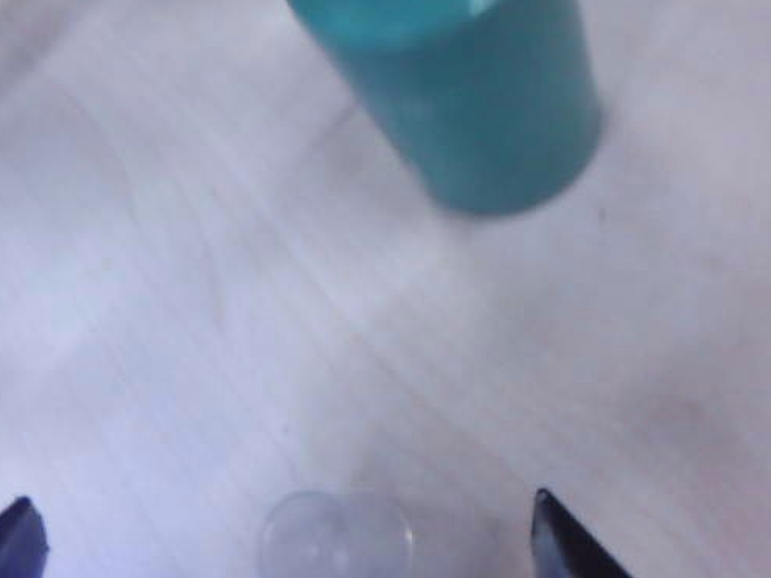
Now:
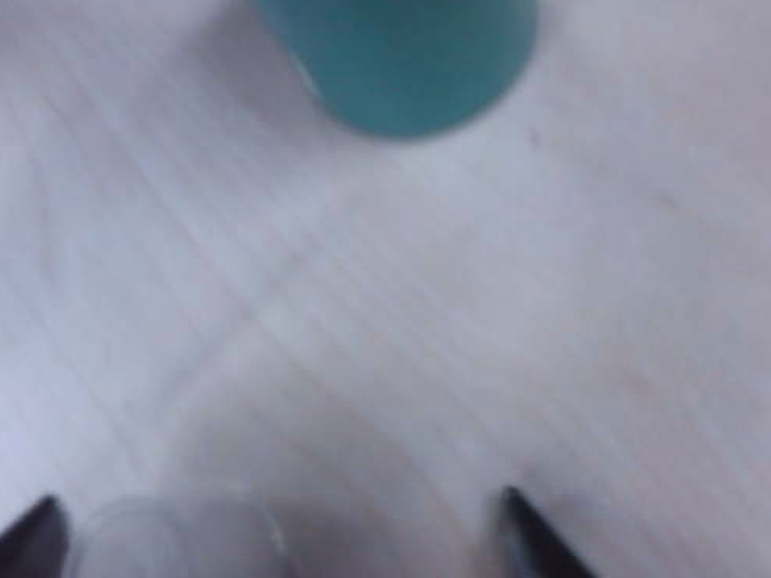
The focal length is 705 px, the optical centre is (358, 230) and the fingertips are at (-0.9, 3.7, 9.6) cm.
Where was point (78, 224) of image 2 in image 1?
[236, 281]
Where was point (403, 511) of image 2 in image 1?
[505, 510]
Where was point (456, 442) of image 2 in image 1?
[544, 453]
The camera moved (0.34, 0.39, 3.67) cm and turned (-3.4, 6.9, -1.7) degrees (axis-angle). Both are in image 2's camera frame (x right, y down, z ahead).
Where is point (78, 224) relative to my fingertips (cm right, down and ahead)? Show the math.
Match in image 1: (236, 281)
Lens distortion: small
With the camera's turn undone = (236, 281) rotated by (3.4, -6.9, 1.7) degrees = (146, 235)
Parallax in x = 146 - 78 = 68 px
Pixels from centre = 146 - 358 = -212 px
Depth = (focal length * move right - pixels from centre * move ahead) / parallax = (705 * 0.34 - (-212) * 3.67) / 68 = (239.7 - (-778.04)) / 68 = 1017.74 / 68 = 15.0 cm
Right of the camera = (x - centre x) * depth / focal length = (78 - 358) * 15.0 / 705 = -6.0 cm
Down from the camera = (y - centre y) * depth / focal length = (224 - 230) * 15.0 / 705 = -0.1 cm
From the fingertips = (right, down, depth) - fingertips = (-6.0, -0.1, 15.0) - (-0.9, 3.7, 9.6) = (-5.1, -3.8, 5.4) cm
Would closing now pinch that exact spot? no
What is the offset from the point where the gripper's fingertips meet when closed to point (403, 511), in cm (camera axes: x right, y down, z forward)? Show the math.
Match in image 1: (505, 510)
Lens distortion: small
With the camera's turn undone = (505, 510) rotated by (3.4, -6.9, 1.7) degrees = (409, 461)
Parallax in y = 461 - 511 = -50 px
Pixels from centre = 461 - 230 = 231 px
Depth = (focal length * move down - pixels from centre * move ahead) / parallax = (705 * 0.39 - 231 * 3.67) / (-50) = (274.95 - 847.77) / (-50) = -572.82 / (-50) = 11.5 cm
Right of the camera = (x - centre x) * depth / focal length = (403 - 358) * 11.5 / 705 = 0.7 cm
Down from the camera = (y - centre y) * depth / focal length = (511 - 230) * 11.5 / 705 = 4.6 cm
From the fingertips = (right, down, depth) - fingertips = (0.7, 4.6, 11.5) - (-0.9, 3.7, 9.6) = (1.6, 0.9, 1.9) cm
Would closing now pinch that exact spot? maybe
